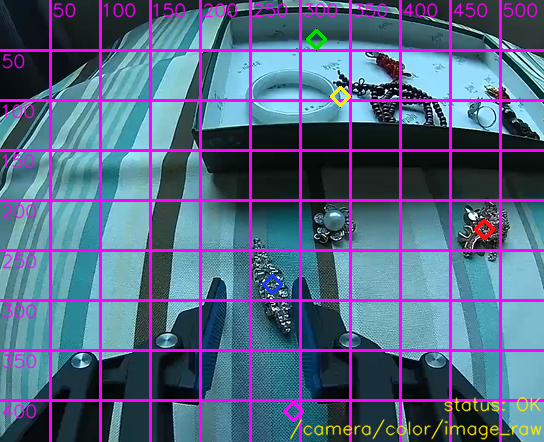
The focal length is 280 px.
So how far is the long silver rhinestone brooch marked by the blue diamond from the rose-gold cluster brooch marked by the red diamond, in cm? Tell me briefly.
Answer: My estimate is 12.8cm.
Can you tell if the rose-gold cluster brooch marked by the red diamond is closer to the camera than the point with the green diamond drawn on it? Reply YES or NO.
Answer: YES
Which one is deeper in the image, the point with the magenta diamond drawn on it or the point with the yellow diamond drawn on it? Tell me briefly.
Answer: Probably the point with the yellow diamond drawn on it.
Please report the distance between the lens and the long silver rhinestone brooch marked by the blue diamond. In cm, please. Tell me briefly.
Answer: Depth: 12.3cm.
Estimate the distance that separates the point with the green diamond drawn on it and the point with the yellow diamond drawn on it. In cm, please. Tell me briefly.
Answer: 11.6cm or so.
